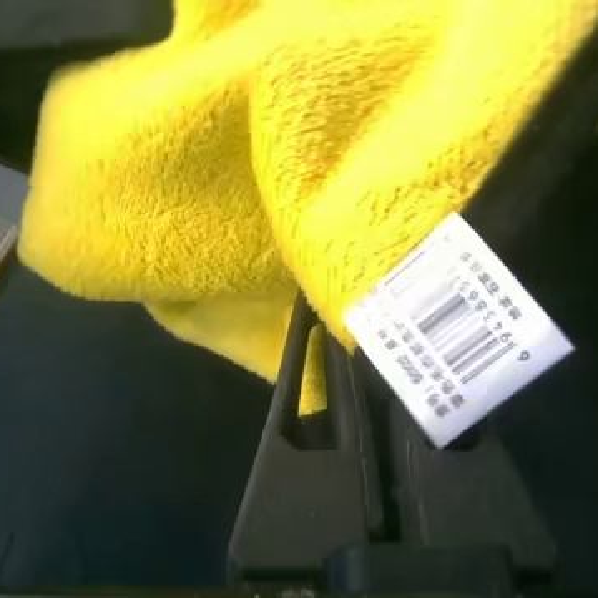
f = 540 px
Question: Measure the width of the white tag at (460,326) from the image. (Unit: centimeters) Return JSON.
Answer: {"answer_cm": 2.3}

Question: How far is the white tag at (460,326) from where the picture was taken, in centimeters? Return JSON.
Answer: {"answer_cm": 7.7}

